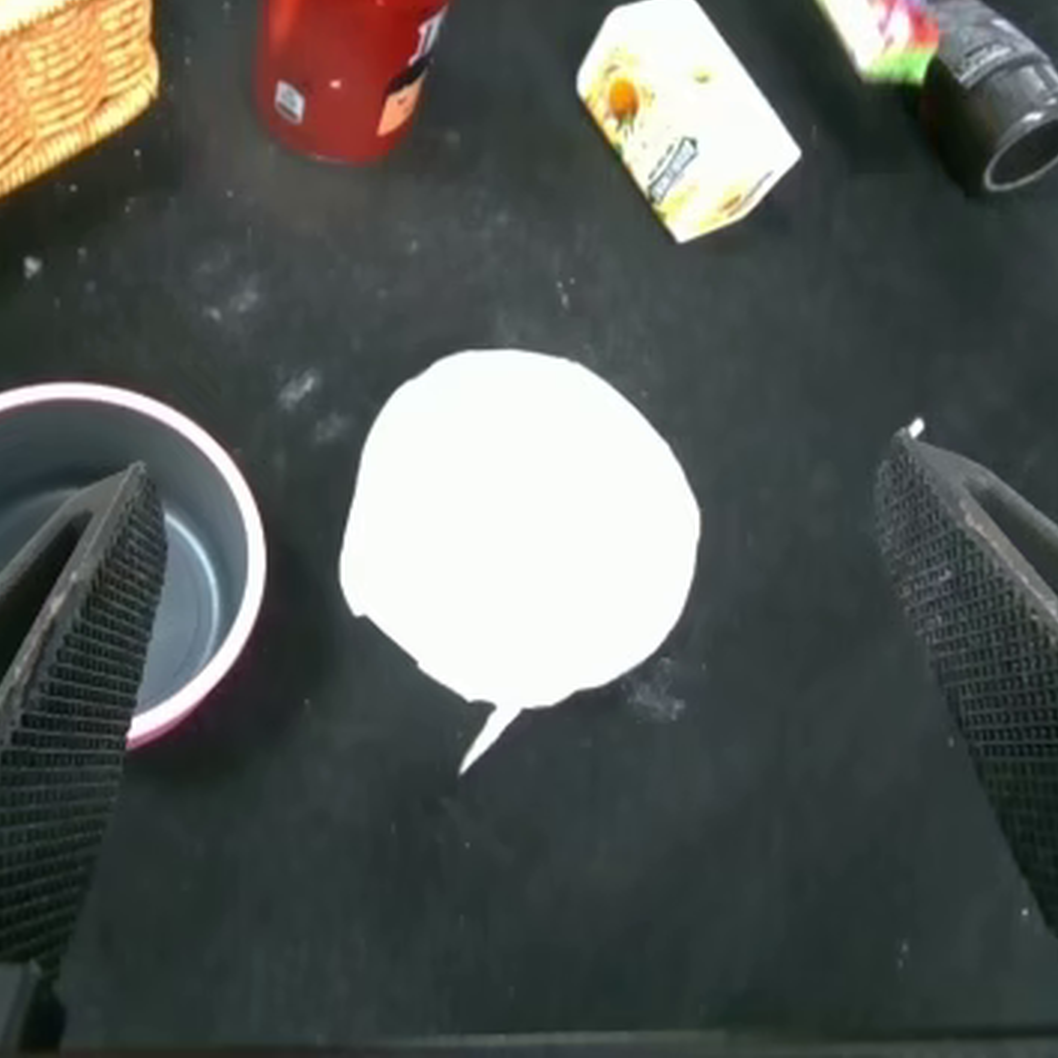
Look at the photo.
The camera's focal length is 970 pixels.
Width across the disc, please. No need to be exact. Roughly 10 cm.
Guess how far the disc is from the lens. No need to be exact. Roughly 27 cm.
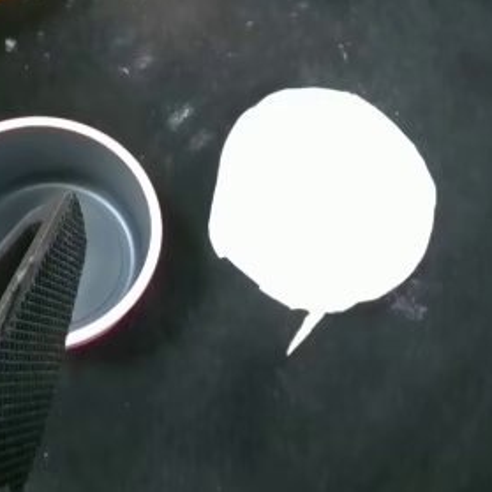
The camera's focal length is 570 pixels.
Guess how far the disc is from the lens. No need to be exact. Roughly 26 cm.
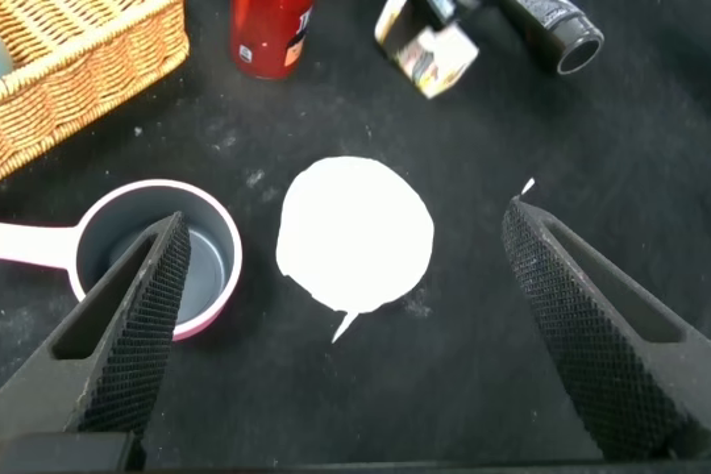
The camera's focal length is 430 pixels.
Guess how far the white disc is from the lens. No need to be exact. Roughly 28 cm.
